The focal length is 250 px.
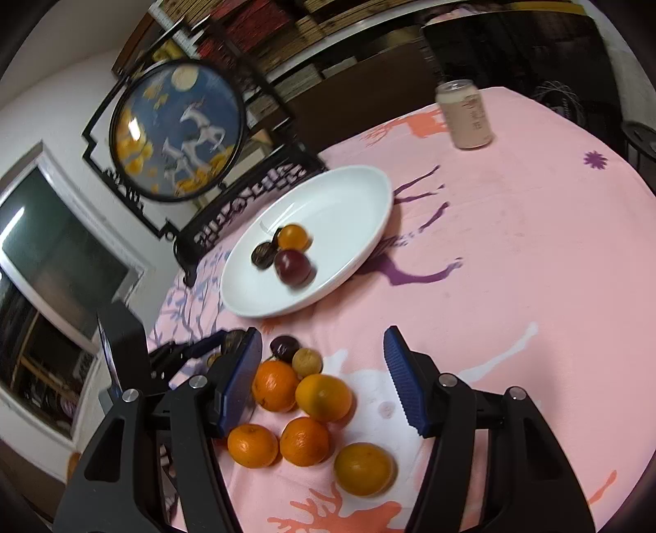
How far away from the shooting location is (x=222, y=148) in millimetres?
426

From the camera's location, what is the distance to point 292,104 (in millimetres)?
988

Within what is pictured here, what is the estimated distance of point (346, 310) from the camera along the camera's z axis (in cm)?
22.8

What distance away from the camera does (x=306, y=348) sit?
0.204m

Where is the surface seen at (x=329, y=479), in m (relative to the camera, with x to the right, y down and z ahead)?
(0.003, 0.149, 0.131)

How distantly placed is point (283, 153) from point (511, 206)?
1.345 ft

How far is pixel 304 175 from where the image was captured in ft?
1.625

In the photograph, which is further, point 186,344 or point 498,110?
point 498,110

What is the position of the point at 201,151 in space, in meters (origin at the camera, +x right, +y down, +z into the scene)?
(-0.244, -0.229, 0.418)

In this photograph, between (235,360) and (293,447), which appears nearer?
(235,360)

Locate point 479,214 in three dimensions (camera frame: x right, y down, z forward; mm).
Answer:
(148, -51, 205)

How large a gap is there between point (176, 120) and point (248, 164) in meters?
0.879

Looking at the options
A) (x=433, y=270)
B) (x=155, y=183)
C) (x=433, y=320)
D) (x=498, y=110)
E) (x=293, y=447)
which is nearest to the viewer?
(x=293, y=447)

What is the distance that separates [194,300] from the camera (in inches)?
17.49

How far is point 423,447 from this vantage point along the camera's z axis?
0.118 meters

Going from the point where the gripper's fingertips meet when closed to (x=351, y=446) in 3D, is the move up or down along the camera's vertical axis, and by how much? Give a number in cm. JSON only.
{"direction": "down", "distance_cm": 7.0}

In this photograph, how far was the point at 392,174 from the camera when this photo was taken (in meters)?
0.336

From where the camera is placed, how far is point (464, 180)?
246mm

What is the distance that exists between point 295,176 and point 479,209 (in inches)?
14.92

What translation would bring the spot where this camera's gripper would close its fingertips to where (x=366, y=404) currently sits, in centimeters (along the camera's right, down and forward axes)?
(2.9, 6.1, 3.1)

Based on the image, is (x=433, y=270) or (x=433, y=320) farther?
(x=433, y=270)

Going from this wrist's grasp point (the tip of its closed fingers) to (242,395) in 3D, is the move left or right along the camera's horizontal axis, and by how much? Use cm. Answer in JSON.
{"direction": "left", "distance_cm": 3.3}

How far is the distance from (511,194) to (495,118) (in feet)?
0.698

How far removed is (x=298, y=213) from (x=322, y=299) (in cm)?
19.0

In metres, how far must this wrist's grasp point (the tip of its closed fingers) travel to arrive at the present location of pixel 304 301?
0.092

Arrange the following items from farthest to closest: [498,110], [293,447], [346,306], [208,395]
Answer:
[498,110] > [346,306] > [293,447] > [208,395]

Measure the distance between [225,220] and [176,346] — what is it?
34.0 cm
